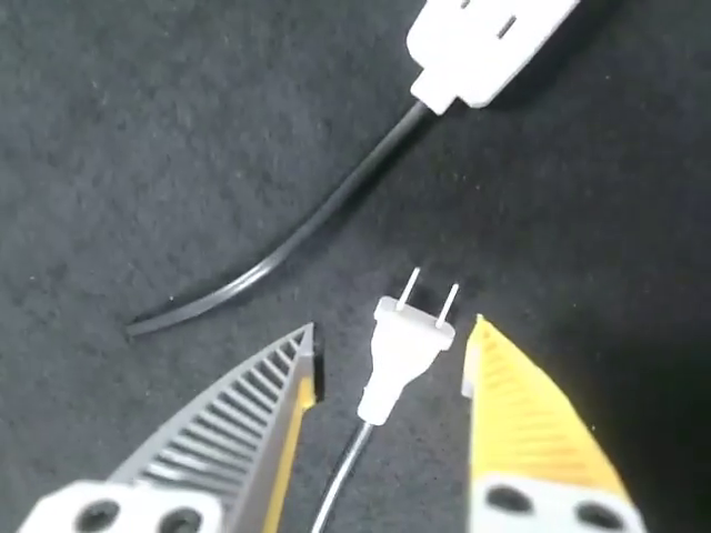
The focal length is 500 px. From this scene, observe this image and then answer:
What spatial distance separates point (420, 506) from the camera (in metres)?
0.17

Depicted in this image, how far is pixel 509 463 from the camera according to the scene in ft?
0.27

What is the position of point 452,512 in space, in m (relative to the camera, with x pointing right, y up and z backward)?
(0.036, -0.083, -0.166)

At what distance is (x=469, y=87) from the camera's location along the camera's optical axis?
0.14 meters

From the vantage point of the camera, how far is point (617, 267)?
0.486 feet

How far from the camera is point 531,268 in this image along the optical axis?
0.15 m

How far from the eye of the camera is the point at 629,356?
150mm

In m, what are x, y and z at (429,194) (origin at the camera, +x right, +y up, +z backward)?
(0.026, 0.020, -0.154)

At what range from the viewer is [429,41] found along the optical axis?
0.14 m

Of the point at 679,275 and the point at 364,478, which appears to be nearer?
the point at 679,275

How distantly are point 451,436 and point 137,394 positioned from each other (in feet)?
0.36

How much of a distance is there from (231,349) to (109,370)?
0.156 feet

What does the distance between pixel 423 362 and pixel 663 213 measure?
0.264 feet

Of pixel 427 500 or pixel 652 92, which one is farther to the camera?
pixel 427 500

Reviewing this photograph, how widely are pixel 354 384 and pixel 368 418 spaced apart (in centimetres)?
1.2

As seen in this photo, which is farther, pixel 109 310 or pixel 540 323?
pixel 109 310

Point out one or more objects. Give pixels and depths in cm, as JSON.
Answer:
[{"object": "black tabletop", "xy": [133, 133], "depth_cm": 16.9}]

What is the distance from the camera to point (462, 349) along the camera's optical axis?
15.9 centimetres
